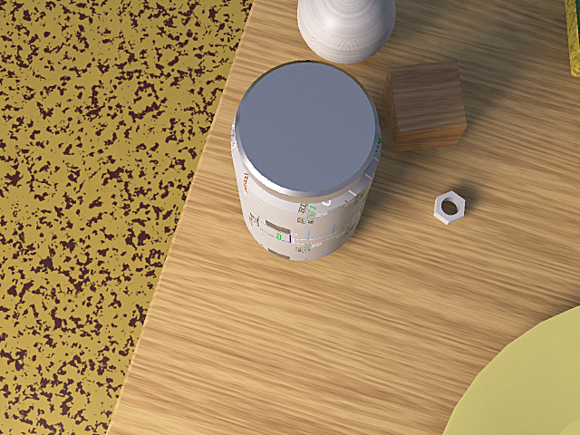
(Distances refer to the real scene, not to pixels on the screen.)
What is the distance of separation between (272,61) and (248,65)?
0.014 m

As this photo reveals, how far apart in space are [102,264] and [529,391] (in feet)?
3.416

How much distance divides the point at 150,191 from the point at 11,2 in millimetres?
400

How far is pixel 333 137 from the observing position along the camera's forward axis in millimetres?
419

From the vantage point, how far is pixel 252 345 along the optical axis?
53.8cm

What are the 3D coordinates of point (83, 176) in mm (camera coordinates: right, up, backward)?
(-324, 65, -1506)

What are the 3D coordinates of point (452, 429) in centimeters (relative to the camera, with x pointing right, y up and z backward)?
(8.6, -11.2, -51.0)

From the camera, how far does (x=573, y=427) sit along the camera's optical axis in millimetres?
525

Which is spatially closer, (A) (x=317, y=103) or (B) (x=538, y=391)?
(A) (x=317, y=103)

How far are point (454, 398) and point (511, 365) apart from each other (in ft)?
0.122

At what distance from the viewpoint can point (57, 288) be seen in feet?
4.807

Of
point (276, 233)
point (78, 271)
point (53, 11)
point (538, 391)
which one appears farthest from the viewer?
point (53, 11)

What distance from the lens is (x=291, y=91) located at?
42.3 cm

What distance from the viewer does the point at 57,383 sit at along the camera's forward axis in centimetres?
143.2

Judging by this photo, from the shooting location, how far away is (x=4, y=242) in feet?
4.860

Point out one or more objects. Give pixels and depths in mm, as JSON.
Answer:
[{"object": "nut", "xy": [456, 201], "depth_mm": 552}, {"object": "jar", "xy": [304, 158], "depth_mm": 416}]

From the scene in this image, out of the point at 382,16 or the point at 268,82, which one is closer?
the point at 268,82

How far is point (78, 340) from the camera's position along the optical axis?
1447mm
